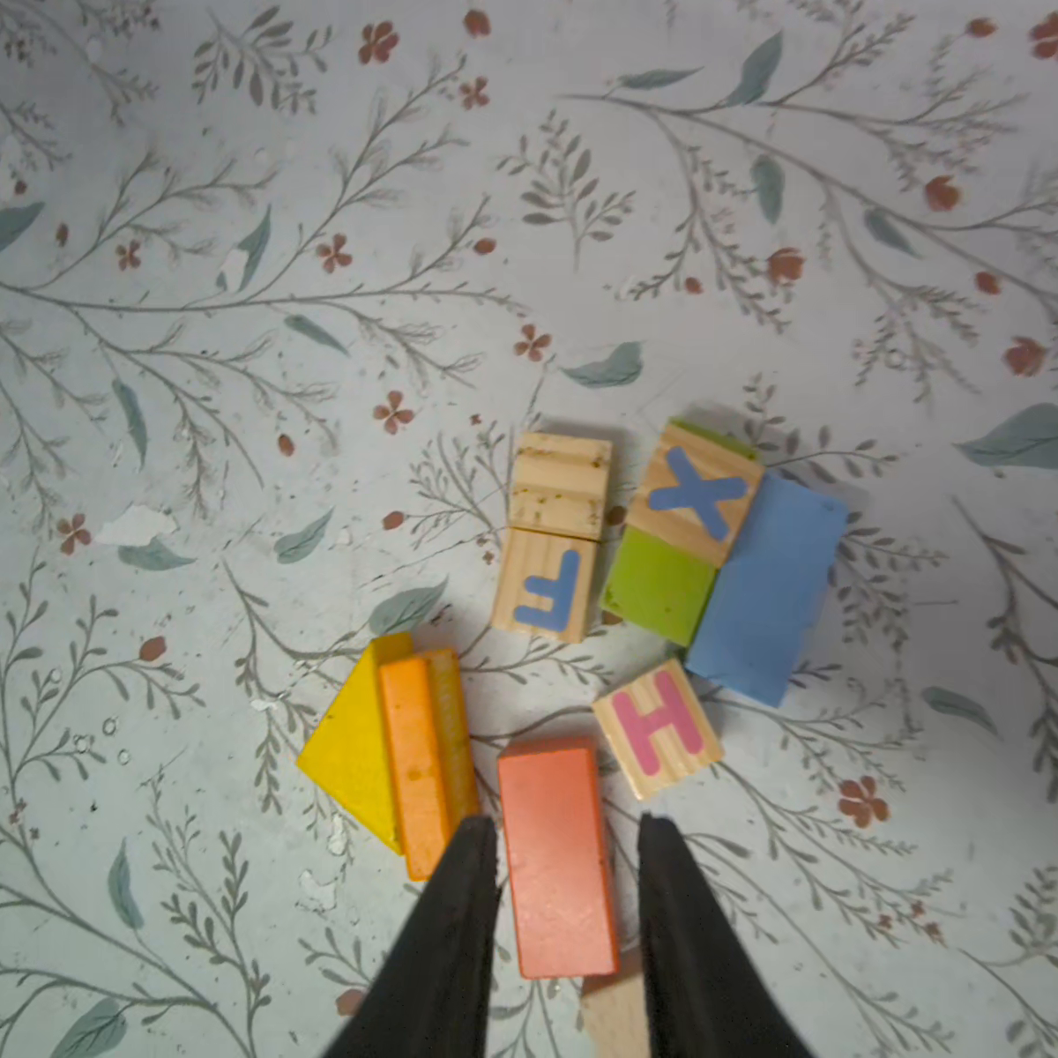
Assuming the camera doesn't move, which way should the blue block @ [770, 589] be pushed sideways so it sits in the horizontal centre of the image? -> left
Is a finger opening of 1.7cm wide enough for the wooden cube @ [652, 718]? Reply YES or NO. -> NO
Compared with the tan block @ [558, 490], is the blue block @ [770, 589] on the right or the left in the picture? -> right
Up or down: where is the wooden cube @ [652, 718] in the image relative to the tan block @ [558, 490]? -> down
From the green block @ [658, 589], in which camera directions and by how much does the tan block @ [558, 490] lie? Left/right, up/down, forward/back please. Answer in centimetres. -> left: 3cm / up: 3cm / forward: 1cm
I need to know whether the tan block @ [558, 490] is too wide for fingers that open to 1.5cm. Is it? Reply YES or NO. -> YES
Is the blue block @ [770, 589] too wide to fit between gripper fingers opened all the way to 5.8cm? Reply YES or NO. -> NO
